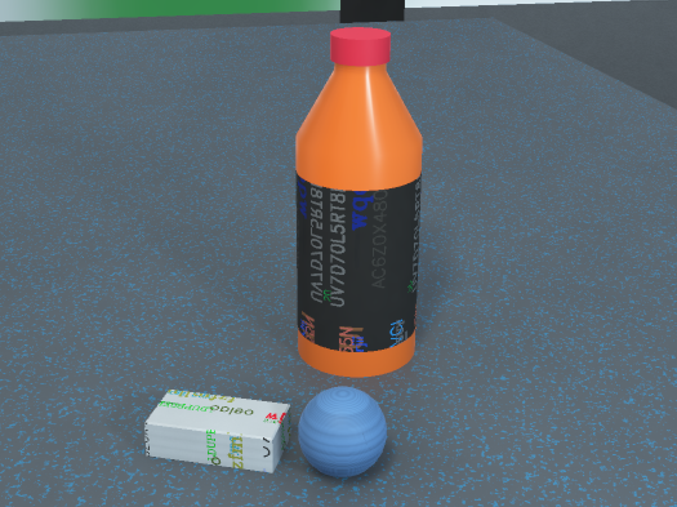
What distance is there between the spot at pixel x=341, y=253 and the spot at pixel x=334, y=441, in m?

0.11

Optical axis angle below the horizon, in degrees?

24

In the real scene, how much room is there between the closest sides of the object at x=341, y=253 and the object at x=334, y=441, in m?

0.06

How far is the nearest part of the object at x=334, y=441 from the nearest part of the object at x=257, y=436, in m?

0.01

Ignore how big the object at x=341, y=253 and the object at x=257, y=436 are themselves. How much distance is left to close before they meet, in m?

0.06

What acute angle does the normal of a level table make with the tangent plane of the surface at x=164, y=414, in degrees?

90

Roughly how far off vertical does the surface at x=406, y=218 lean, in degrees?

0

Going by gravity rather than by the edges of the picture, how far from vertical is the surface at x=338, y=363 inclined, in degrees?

0

